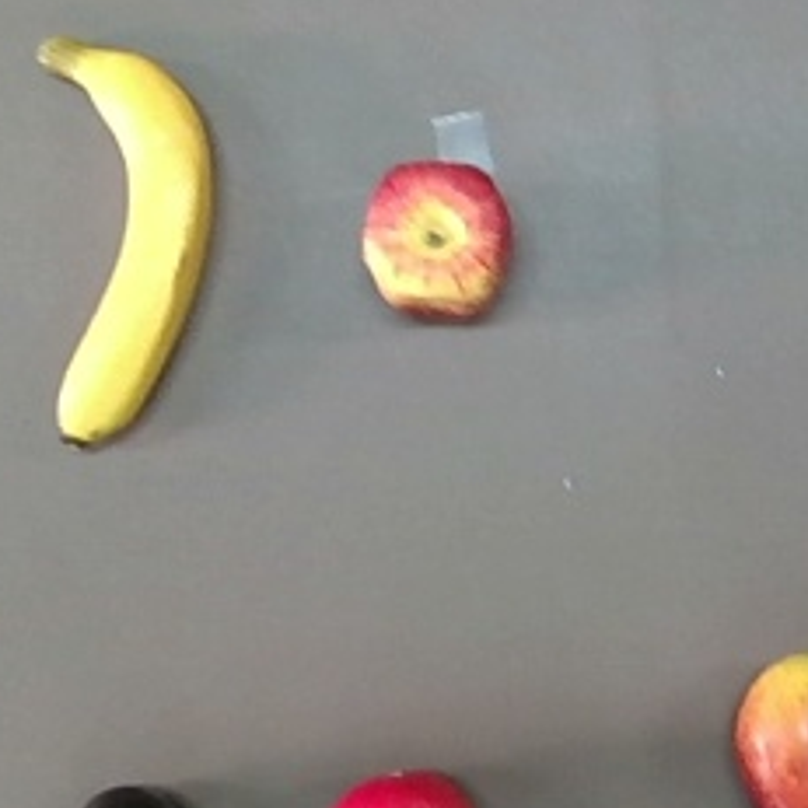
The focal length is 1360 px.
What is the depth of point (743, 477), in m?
0.65
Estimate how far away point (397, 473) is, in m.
0.66
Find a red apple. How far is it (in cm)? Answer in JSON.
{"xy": [442, 229], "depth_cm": 59.1}
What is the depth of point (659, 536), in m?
0.66
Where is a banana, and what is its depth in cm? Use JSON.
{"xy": [152, 117], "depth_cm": 62.0}
